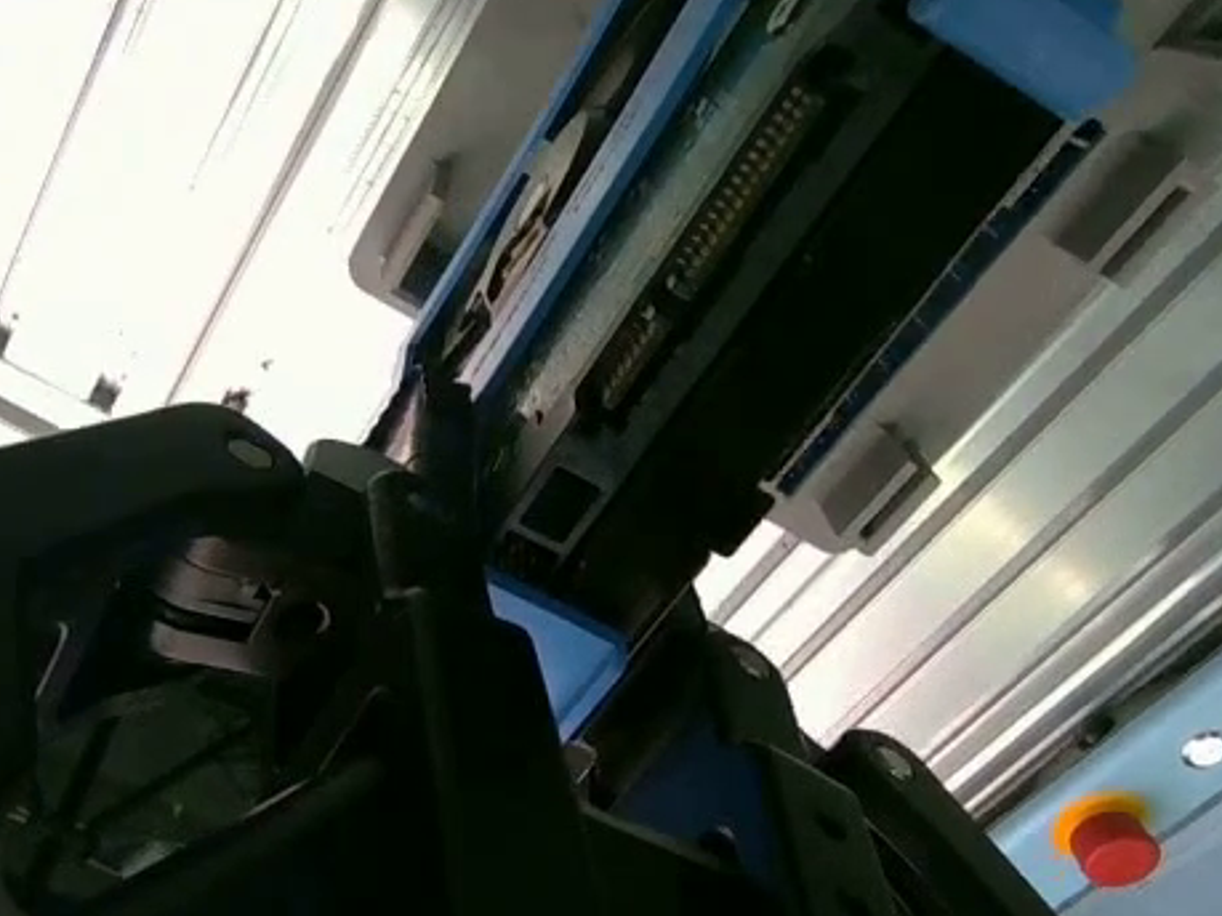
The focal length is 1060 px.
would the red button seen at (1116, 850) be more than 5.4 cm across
nope

